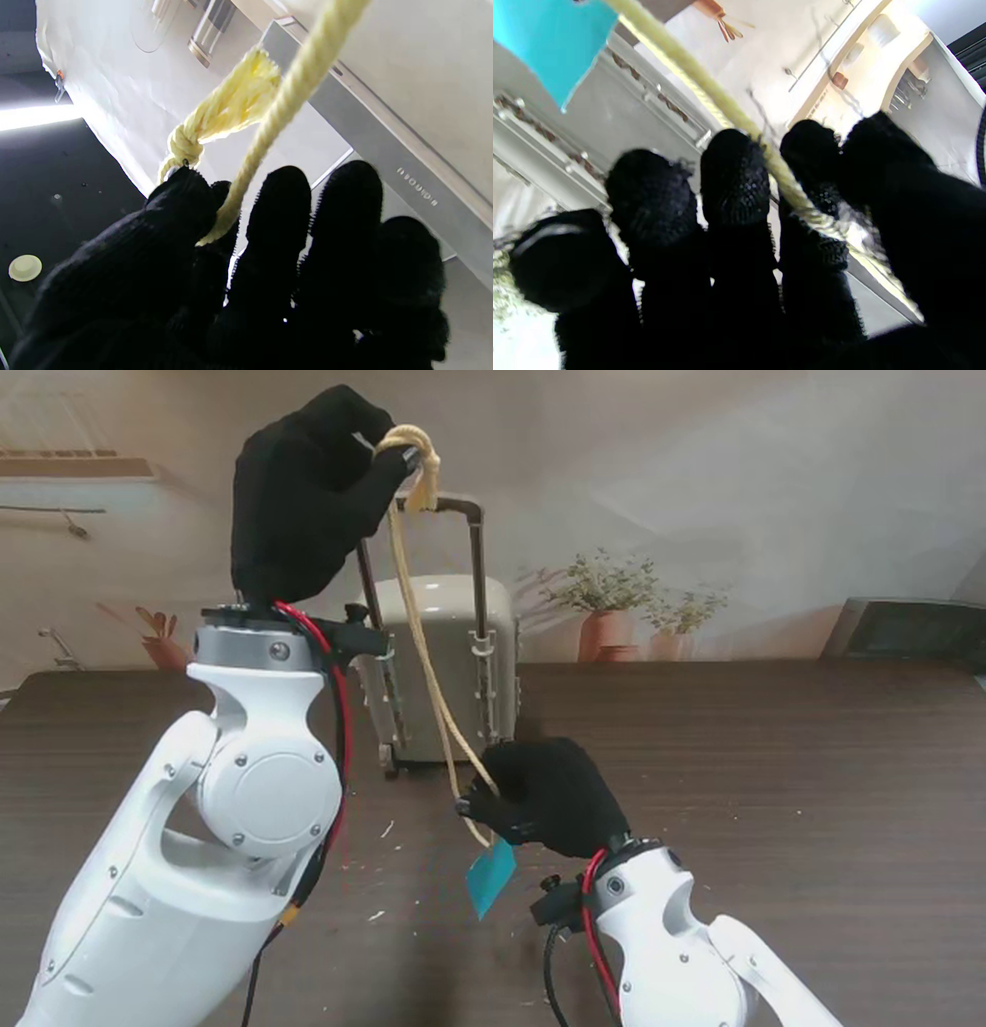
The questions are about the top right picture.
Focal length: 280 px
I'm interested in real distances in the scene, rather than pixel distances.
distance from the spot at pixel (x=605, y=167) to the spot at pixel (x=934, y=99) is roughly 103.7 cm
distance from the spot at pixel (x=836, y=61) to the spot at pixel (x=758, y=104) is roughly 29.3 cm
distance from the spot at pixel (x=898, y=109) to the spot at pixel (x=740, y=76) is roughly 50.7 cm
Out of the spot at pixel (x=934, y=99) and the spot at pixel (x=740, y=76), the one further from the camera is the spot at pixel (x=934, y=99).
